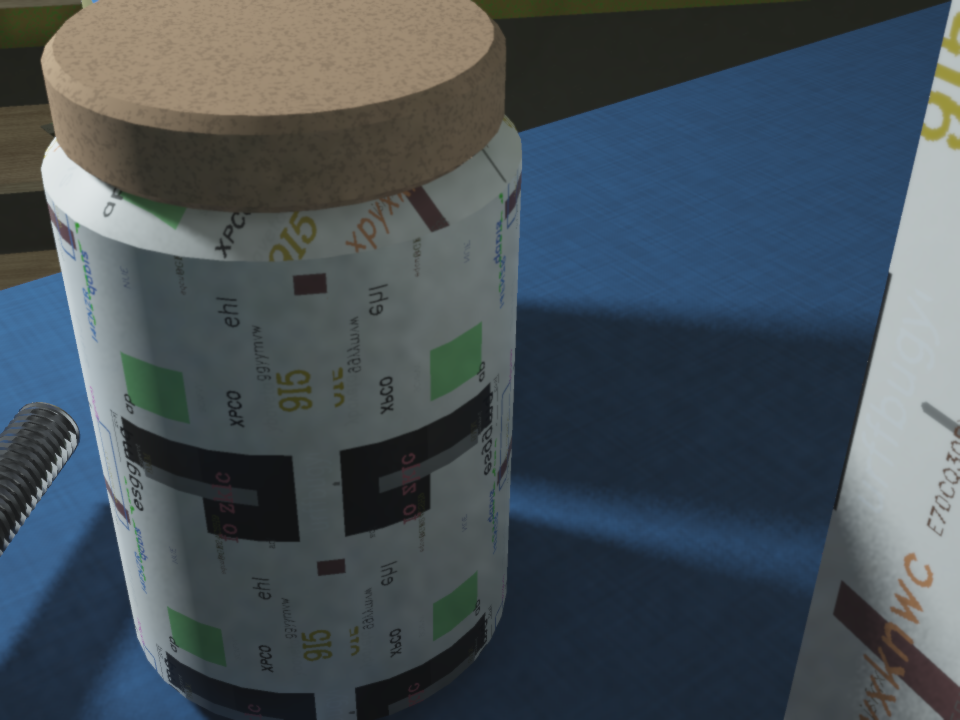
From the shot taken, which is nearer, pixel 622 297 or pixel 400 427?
pixel 400 427

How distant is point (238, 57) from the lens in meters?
0.185

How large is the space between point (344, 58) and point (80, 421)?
0.170 metres

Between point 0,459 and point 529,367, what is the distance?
143mm

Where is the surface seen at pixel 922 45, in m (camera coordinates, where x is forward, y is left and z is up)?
(0.564, -0.205, 0.146)

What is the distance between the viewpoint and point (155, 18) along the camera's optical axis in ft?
0.652

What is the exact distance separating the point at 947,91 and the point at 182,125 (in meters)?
0.098

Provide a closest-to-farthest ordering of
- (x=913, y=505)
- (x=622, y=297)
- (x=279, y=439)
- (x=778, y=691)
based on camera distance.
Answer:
(x=913, y=505) → (x=279, y=439) → (x=778, y=691) → (x=622, y=297)

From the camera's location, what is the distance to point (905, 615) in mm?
161

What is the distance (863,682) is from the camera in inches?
6.79

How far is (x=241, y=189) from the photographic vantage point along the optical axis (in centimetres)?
17.1

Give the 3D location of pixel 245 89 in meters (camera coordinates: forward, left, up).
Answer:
(0.174, 0.034, 0.039)

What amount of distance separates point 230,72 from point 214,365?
0.044 m

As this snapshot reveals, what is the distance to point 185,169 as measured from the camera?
6.70 inches

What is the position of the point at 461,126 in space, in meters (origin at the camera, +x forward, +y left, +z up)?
(0.182, 0.003, 0.035)

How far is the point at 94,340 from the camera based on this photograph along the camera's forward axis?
197mm

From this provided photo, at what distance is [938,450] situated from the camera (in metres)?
0.147

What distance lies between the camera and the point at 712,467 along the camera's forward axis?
0.307 m

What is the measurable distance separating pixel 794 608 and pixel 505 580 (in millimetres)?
65

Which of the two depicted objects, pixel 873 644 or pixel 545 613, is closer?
pixel 873 644

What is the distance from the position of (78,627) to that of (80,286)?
0.325ft

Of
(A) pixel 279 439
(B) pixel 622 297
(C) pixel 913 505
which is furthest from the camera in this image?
(B) pixel 622 297

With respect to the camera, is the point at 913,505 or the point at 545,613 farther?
the point at 545,613
